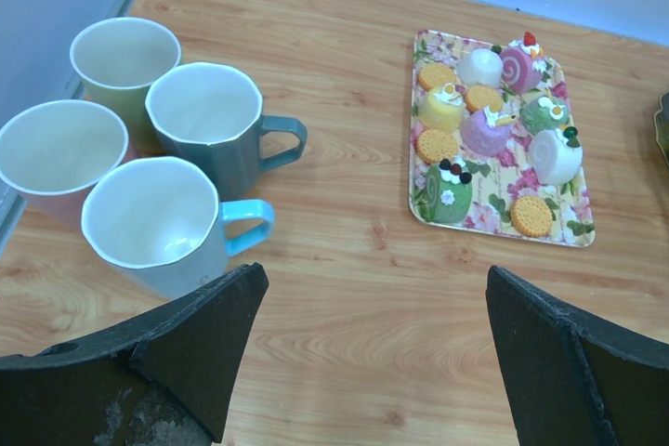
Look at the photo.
I need to line up with the purple cake located at x=486, y=127. How far sideways?
Answer:
Right 5.0 inches
I need to line up with the yellow cake located at x=441, y=106. How far sideways?
Answer:
Right 3.1 inches
I need to line up with the floral tray located at x=505, y=180. How far sideways?
Answer:
Right 6.0 inches
Along the gripper's pointing direction, how far is the fingertip plane from the floral tray located at x=505, y=180?
Answer:
10.0 inches
